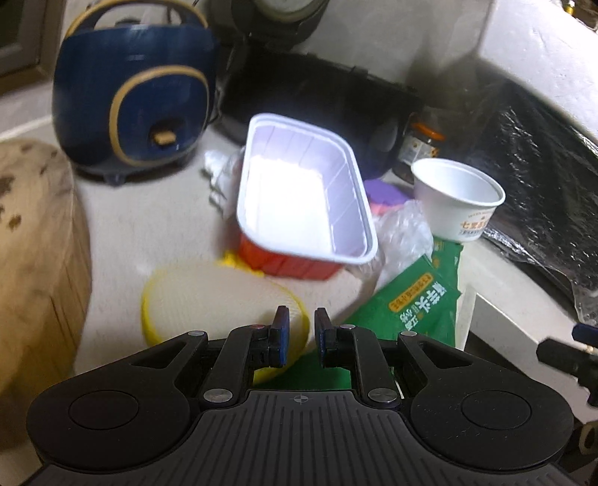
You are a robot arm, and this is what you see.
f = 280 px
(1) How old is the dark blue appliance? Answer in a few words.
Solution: Can't tell from the photo.
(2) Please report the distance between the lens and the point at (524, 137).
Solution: 11.7 in
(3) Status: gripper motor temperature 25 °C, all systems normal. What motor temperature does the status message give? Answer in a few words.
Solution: 25 °C
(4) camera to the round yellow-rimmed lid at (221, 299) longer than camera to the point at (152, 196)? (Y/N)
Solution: N
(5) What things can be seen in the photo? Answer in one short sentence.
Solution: There is a dark blue appliance, a white and red tray, a white bowl, a green packet, a white item with a yellow rim, a small jar, some plastic wrap and a round piece of wood.
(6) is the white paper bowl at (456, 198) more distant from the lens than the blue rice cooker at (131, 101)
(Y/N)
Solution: Y
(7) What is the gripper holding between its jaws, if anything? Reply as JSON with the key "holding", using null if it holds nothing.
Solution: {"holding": null}
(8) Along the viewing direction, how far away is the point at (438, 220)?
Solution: 13.3 in
